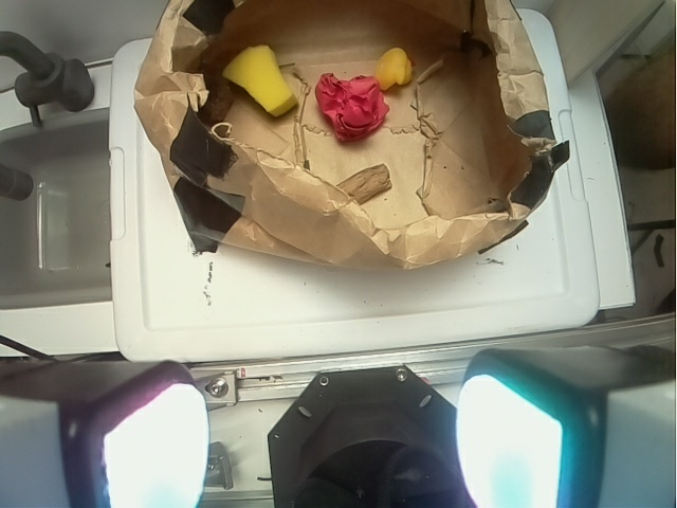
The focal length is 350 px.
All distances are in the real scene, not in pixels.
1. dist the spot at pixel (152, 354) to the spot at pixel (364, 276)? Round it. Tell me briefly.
About 19 cm.
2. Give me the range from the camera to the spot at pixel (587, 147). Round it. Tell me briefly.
About 29 cm.
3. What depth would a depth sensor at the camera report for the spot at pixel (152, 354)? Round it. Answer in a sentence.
I'd say 28 cm.
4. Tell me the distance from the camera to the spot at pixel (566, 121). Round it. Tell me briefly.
Close to 29 cm.
